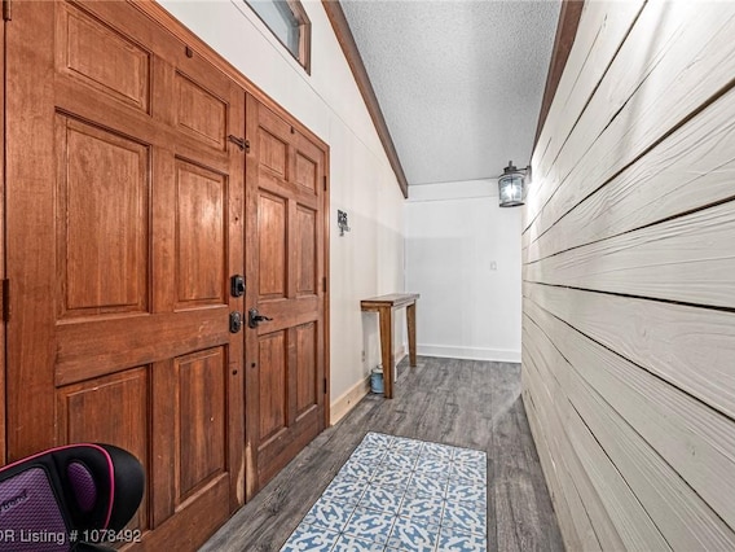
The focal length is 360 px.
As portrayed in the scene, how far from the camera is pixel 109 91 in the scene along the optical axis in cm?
116

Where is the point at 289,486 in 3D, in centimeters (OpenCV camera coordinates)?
(-42, 112, 191)

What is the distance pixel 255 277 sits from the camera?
1851 millimetres

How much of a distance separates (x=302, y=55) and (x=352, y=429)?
2.61 meters

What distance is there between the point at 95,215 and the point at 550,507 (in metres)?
2.28

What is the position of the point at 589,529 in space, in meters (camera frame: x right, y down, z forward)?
(0.72, 0.83, 1.21)

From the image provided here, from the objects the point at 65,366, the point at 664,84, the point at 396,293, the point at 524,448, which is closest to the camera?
the point at 664,84

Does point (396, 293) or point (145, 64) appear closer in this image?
point (145, 64)

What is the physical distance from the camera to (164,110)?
1.35 m

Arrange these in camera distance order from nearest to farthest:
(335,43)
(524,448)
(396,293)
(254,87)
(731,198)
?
(731,198) < (254,87) < (524,448) < (335,43) < (396,293)

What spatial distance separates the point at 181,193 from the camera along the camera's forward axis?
4.67 ft

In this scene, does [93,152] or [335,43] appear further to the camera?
[335,43]

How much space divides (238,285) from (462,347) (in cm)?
385

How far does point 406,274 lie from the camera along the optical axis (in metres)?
5.17

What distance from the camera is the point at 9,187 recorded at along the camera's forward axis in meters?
0.88

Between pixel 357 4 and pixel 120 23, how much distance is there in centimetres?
211

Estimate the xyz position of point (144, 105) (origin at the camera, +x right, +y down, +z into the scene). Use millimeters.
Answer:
(-803, -611, 1274)

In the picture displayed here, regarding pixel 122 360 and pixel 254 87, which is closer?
pixel 122 360

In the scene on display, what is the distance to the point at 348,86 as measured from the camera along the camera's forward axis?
3097mm

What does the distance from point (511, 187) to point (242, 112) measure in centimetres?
297

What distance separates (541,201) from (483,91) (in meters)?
1.72

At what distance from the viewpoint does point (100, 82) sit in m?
1.13

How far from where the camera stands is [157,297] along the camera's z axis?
131cm
